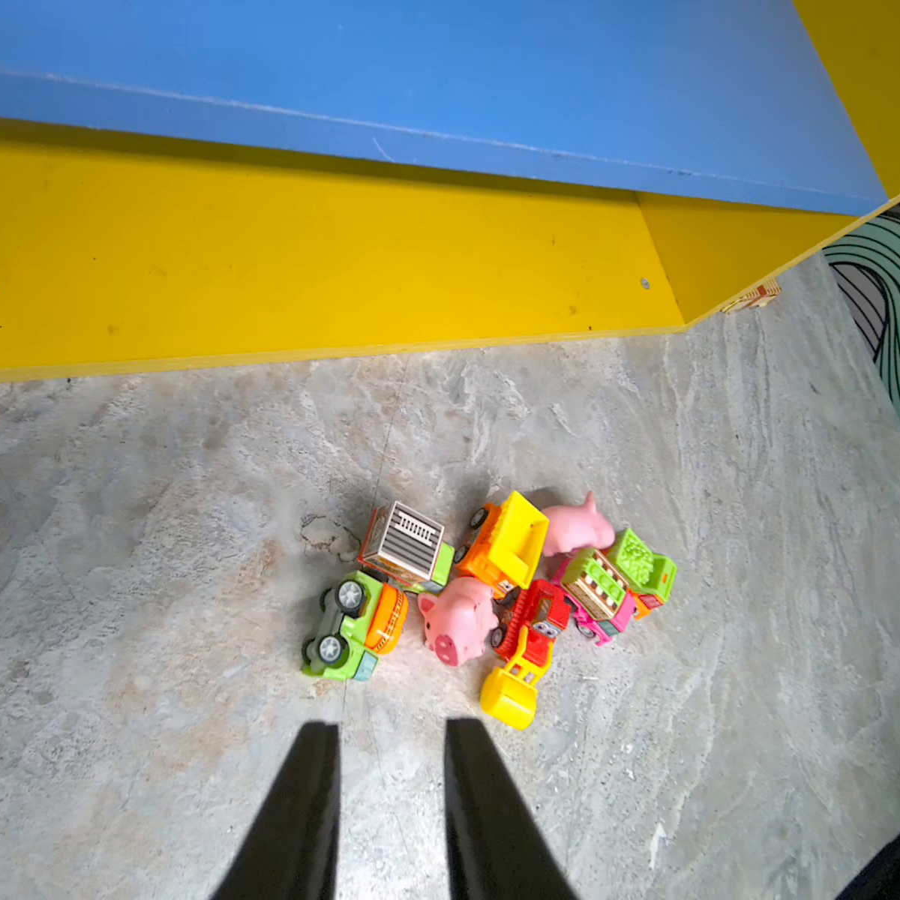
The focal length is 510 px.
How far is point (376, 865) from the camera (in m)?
0.23
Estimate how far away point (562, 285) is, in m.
0.36
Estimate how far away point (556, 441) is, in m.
0.33
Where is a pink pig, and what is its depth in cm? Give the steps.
Pixel: (458, 613)
Edges: (424, 628), (494, 613)
Size in the image = sqrt((494 - 424)^2 + (628 - 613)^2) = 72 px
Real size ≈ 3.6 cm
Distance from the camera = focal length * real size / size in the image = 510 * 3.6 / 72 = 25.5 cm
